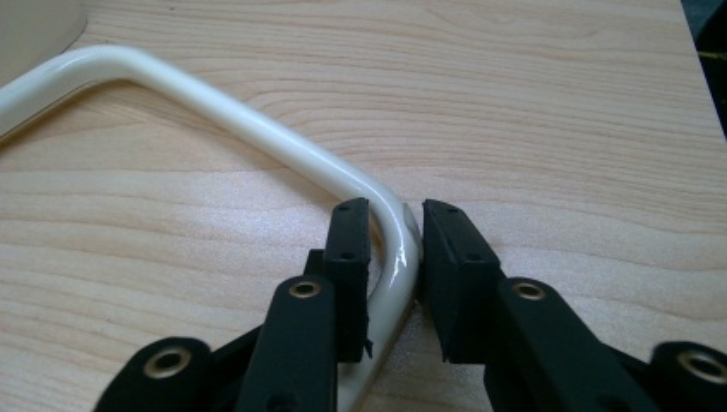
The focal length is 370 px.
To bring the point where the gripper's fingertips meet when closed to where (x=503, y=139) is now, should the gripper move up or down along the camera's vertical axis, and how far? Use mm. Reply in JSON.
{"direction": "up", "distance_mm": 31}

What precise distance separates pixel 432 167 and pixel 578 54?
0.09 m

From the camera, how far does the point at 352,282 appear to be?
0.233 ft

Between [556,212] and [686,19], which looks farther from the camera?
[686,19]

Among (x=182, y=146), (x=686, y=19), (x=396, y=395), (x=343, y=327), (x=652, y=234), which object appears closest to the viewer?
(x=343, y=327)

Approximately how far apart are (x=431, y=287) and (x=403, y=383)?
0.099 feet

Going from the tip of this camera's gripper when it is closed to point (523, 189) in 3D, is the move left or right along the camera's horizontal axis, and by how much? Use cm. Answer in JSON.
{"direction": "right", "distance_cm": 4.6}

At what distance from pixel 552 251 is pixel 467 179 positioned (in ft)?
0.12

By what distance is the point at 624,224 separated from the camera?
0.392 feet

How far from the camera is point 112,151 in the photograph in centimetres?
13.8

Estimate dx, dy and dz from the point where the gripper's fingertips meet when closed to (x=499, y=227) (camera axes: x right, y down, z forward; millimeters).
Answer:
(35, 0, 7)

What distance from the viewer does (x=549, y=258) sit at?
4.49 inches

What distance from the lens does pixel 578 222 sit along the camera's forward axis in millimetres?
120

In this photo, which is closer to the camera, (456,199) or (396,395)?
(396,395)

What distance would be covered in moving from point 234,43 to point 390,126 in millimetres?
86

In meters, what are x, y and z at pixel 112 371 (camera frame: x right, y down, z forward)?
(-0.068, 0.045, 0.100)

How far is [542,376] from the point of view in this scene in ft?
0.17

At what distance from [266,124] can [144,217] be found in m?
0.05

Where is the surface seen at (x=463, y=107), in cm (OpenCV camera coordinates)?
(4.0, -3.9, 14.6)

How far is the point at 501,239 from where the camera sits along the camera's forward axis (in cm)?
11.8

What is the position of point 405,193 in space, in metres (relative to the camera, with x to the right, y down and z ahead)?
(0.014, -0.004, 0.127)

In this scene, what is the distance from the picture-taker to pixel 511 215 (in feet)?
0.40

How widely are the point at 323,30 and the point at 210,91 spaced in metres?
0.07

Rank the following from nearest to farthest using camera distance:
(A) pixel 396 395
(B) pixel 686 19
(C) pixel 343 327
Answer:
(C) pixel 343 327
(A) pixel 396 395
(B) pixel 686 19

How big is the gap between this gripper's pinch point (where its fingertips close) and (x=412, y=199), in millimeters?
17

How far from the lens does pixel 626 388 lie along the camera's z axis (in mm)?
47
